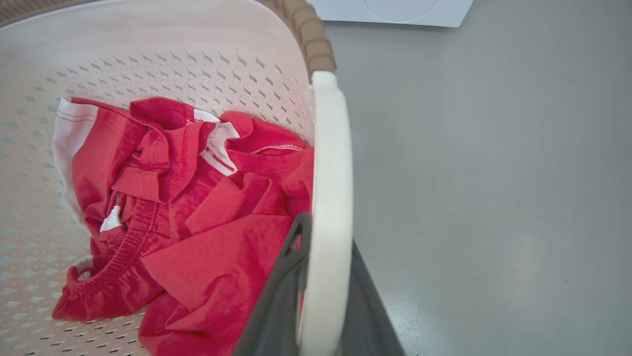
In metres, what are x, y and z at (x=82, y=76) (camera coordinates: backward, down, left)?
(-0.165, -0.088, 0.168)

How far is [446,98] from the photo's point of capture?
0.642 ft

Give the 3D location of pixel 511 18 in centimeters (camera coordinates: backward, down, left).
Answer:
(-19.7, -15.7, -17.2)

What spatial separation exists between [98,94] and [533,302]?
1.176 feet

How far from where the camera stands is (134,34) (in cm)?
13.3

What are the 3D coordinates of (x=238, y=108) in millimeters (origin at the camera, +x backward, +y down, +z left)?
(-185, -69, 59)

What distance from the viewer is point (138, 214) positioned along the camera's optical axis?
182 mm

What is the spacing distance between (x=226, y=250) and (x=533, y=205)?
220mm

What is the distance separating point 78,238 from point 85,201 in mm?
31

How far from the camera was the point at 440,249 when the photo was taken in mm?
178

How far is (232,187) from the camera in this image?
0.168m

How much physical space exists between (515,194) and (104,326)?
0.320 meters

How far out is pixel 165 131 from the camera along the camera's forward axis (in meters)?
0.192

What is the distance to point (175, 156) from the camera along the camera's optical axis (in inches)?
7.48

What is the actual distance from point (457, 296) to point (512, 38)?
0.219 m

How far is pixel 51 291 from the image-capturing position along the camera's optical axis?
0.570ft

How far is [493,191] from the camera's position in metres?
0.176

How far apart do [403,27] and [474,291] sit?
23.4cm
